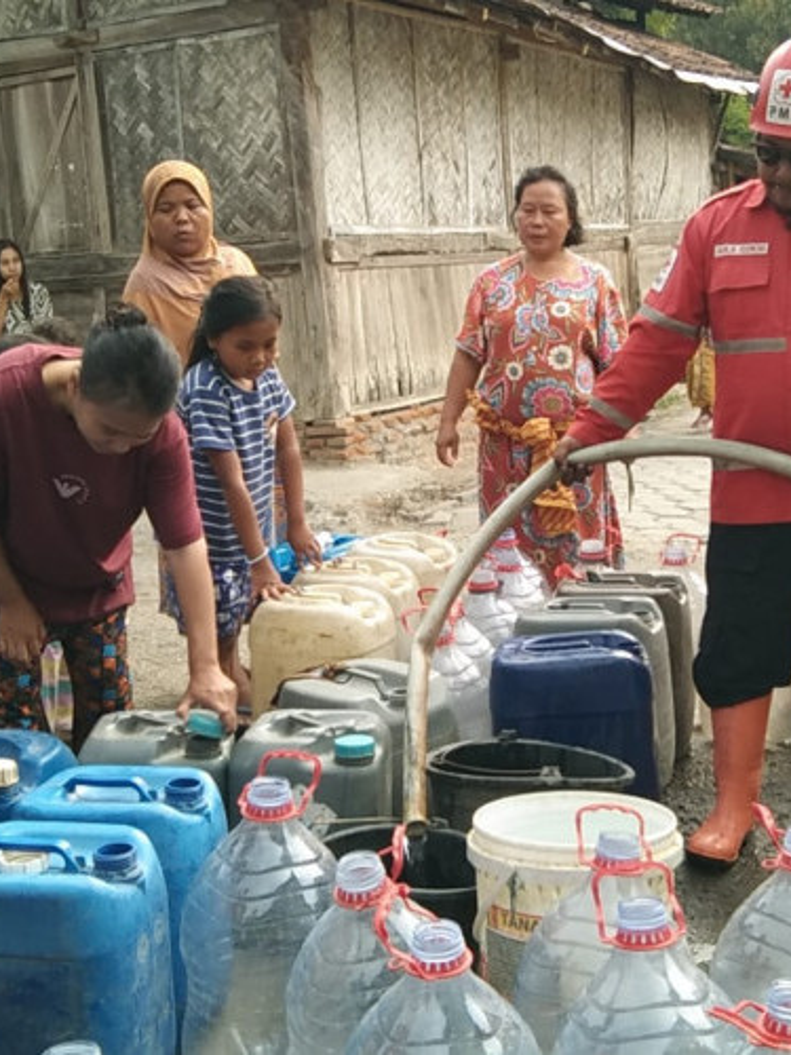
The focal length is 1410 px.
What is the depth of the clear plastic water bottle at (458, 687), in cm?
438.7
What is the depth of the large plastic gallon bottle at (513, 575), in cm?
503.9
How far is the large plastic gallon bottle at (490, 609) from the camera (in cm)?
483.6
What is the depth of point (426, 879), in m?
2.963
